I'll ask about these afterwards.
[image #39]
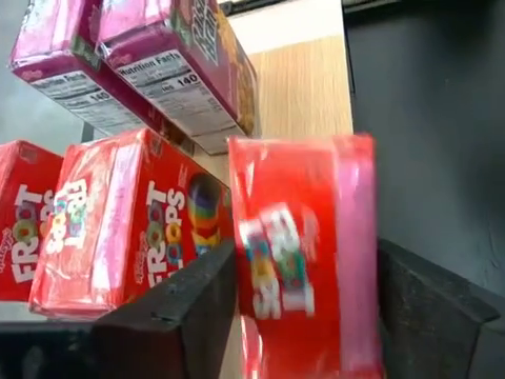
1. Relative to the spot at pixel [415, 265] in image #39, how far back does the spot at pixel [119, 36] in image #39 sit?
8.1 centimeters
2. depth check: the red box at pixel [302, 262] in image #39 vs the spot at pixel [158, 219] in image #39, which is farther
The spot at pixel [158, 219] in image #39
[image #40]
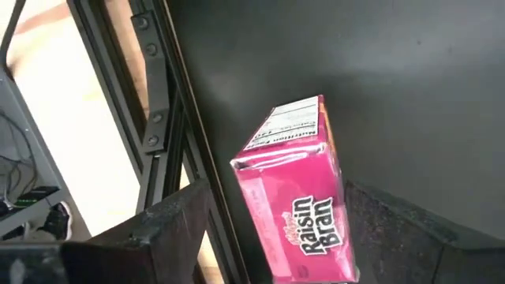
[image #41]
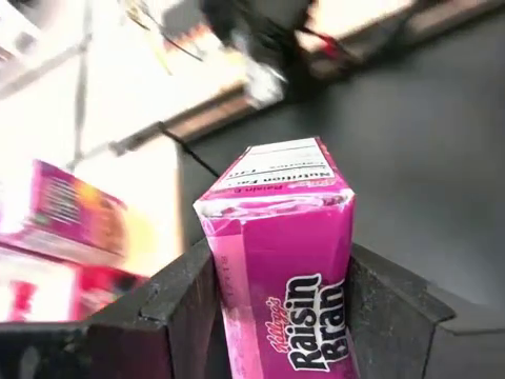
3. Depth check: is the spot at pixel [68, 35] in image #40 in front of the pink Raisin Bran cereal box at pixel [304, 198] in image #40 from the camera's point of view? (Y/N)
N
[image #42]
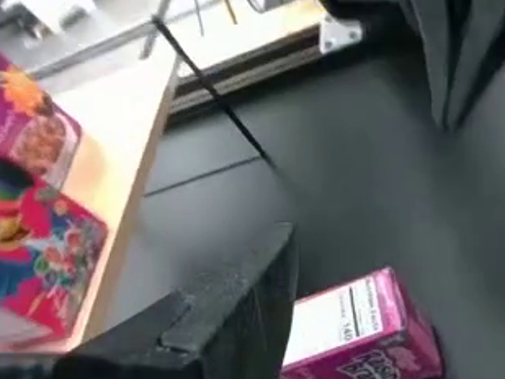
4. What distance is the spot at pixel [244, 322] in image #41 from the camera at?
9.5 centimeters
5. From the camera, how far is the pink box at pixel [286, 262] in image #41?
8.6 centimeters
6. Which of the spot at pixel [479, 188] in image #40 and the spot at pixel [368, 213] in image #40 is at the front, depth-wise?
The spot at pixel [368, 213] in image #40
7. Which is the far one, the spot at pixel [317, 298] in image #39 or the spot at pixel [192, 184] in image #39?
The spot at pixel [192, 184] in image #39
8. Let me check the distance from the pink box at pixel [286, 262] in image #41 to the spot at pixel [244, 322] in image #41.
2.3 centimeters
